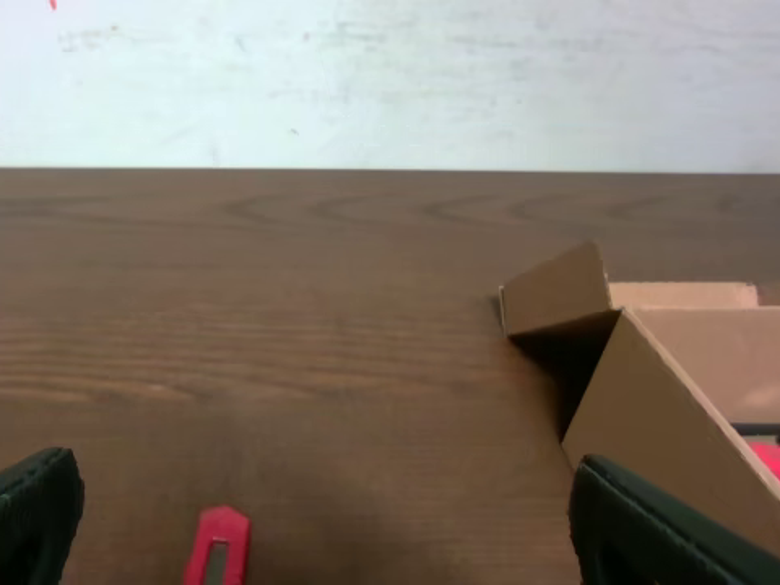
Input: Robot, how far forward along the gripper's axis is the box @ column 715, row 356 from your fingertips in inches? Format: JSON
Output: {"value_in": 6.1}
Input: How far do the fingertips need to slide left or right to match up with the box in inches? Format: JSON Count right as positive.
Output: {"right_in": 7.9}
